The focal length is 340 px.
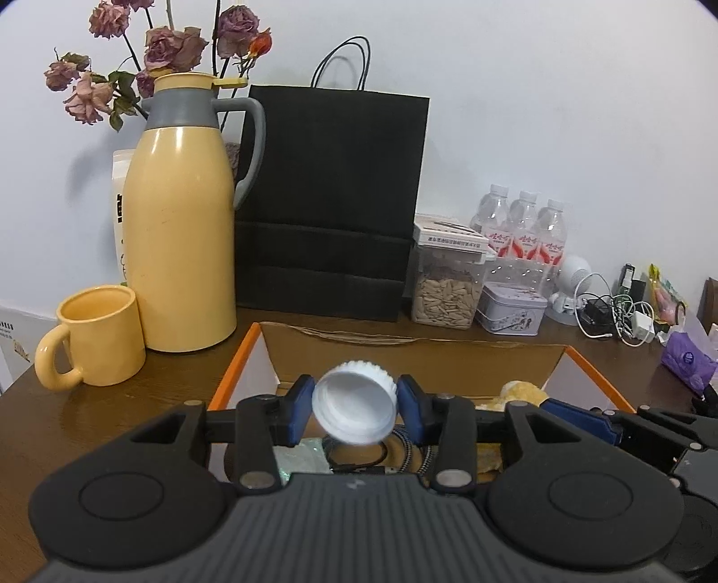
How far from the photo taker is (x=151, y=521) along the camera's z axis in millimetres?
40

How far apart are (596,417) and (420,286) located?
1.149 feet

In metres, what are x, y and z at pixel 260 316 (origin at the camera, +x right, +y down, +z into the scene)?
(-0.136, 0.024, 0.459)

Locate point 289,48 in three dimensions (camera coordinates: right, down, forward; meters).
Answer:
(-0.113, -0.420, 0.437)

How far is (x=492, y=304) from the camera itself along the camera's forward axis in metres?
0.486

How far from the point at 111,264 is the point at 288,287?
1.416ft

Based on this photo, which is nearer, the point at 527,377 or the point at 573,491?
the point at 573,491

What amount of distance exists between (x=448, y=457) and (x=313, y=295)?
0.421 meters

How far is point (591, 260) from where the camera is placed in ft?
1.953

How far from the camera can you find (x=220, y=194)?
323mm

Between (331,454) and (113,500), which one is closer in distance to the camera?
(113,500)

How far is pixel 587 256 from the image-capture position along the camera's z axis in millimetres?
592

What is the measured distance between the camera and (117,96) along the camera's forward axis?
0.303 meters

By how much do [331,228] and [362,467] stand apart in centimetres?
31.7

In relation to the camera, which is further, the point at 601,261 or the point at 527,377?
the point at 601,261

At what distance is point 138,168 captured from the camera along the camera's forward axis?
275 mm

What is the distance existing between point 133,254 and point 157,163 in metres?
0.100

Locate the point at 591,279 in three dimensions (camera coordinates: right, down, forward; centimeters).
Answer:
(46.3, -4.0, 54.2)

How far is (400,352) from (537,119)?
0.514 metres

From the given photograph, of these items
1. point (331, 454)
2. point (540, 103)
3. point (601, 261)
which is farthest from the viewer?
point (601, 261)

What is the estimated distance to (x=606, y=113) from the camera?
1.544 ft

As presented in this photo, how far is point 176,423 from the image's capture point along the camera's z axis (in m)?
0.085

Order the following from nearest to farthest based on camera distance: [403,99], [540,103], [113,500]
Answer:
[113,500]
[403,99]
[540,103]
